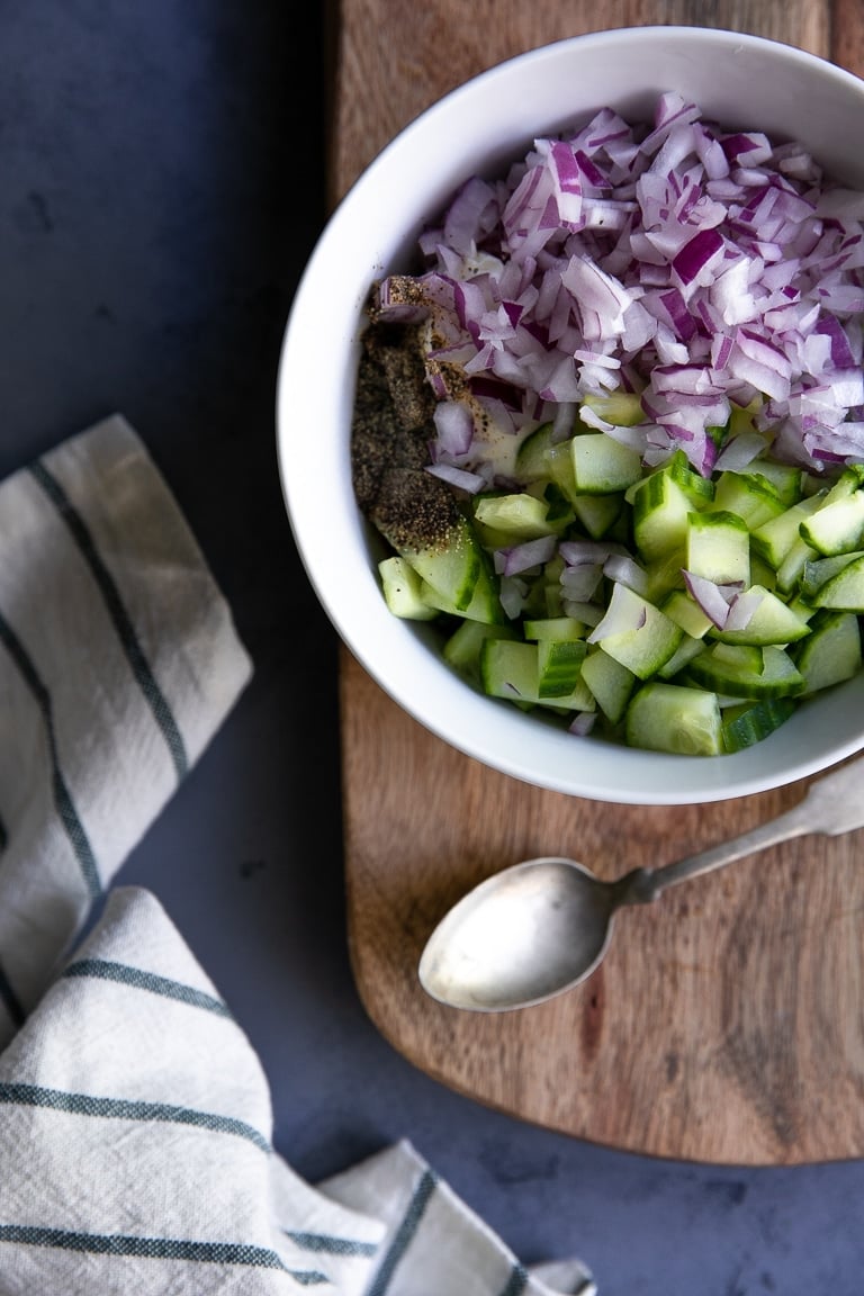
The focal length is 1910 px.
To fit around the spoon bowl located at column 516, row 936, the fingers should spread three centimetres.
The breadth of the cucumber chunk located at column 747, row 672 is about one centimetre.
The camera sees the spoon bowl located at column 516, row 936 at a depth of forty-eight centimetres.
